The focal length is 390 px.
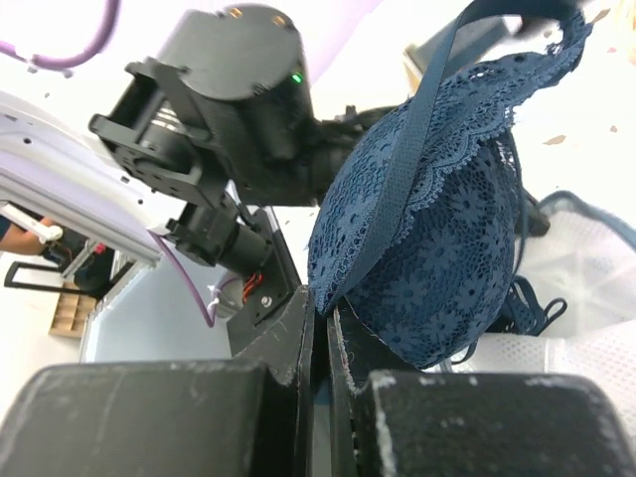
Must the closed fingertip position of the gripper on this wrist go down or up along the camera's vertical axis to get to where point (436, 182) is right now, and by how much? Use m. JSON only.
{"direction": "up", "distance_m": 0.037}

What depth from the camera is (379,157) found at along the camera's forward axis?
0.411ft

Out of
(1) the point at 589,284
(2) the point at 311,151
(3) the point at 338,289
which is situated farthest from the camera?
(1) the point at 589,284

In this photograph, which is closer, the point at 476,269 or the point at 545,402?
the point at 545,402

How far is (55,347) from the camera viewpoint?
2.09 meters

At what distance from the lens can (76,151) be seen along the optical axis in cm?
37.5

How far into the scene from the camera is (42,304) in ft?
7.08

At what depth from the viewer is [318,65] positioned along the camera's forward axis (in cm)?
69.4

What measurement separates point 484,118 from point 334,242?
0.06m

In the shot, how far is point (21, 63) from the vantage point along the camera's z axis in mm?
247

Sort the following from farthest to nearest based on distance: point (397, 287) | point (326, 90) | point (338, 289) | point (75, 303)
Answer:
point (75, 303)
point (326, 90)
point (397, 287)
point (338, 289)

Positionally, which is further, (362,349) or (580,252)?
(580,252)

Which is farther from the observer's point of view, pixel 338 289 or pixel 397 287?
pixel 397 287

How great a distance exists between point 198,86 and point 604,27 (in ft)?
1.33

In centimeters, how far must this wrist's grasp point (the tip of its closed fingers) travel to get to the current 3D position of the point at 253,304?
38.3

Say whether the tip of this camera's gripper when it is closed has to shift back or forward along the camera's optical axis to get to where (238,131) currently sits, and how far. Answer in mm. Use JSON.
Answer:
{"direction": "forward", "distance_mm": 33}

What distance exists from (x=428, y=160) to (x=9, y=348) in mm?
2485

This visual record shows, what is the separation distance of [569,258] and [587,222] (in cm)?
3.3

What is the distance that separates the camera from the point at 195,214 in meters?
0.45

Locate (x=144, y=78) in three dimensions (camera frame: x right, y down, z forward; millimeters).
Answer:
(-113, -104, 242)

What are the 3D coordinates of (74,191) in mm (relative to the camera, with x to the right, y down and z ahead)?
(-425, -90, 653)

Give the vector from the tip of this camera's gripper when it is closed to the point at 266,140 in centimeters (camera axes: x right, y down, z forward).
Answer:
(-2.7, -6.9, 4.1)

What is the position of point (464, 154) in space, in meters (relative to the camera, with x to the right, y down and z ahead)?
(0.042, -0.027, 0.118)

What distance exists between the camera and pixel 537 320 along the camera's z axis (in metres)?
0.28

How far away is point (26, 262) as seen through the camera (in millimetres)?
2140

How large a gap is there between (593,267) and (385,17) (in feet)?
1.52

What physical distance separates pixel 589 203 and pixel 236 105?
283 mm
